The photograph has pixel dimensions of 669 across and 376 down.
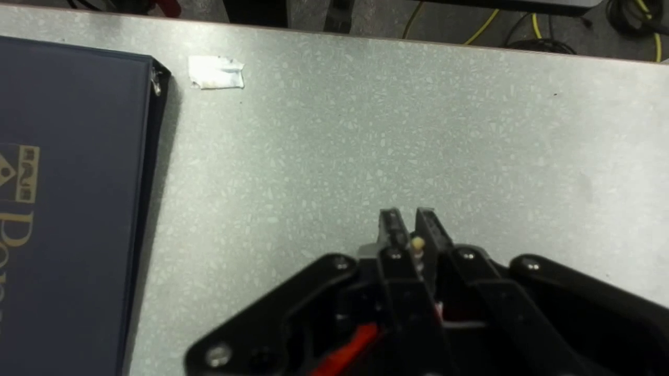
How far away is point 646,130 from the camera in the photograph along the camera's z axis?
313 millimetres

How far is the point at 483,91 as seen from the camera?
0.304 m

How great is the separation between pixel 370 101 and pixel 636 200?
0.755 feet

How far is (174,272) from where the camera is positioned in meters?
0.282

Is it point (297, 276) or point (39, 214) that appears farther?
point (39, 214)

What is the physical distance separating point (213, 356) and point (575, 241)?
0.309 meters

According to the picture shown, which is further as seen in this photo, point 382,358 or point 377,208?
point 377,208

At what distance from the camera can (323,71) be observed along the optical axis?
296 mm

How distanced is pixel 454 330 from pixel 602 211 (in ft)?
0.924

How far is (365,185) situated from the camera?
0.295 metres

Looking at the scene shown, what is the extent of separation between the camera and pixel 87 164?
0.251m

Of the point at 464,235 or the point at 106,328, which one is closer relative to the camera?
the point at 106,328

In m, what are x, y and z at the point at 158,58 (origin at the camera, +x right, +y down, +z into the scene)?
(-0.133, -0.099, 0.288)

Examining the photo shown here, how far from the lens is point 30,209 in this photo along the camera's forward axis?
25.0cm

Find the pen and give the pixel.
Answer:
[417, 244]

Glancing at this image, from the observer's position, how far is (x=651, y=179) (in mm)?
312

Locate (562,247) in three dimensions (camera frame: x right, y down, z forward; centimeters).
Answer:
(17.9, 4.6, 30.3)

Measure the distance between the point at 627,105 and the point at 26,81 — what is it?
0.439 m
